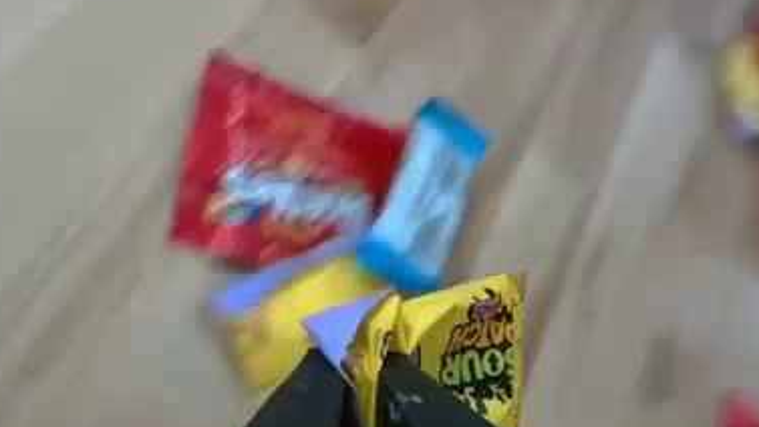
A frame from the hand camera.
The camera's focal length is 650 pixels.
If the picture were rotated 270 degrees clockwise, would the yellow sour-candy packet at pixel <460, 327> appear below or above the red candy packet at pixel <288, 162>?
Above
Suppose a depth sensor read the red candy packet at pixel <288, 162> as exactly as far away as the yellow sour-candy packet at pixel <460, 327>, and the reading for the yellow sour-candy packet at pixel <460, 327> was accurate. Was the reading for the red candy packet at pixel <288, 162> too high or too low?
Too low
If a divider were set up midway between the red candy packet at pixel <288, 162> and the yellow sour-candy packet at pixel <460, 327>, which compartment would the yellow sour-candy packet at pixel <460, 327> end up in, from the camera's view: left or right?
Right
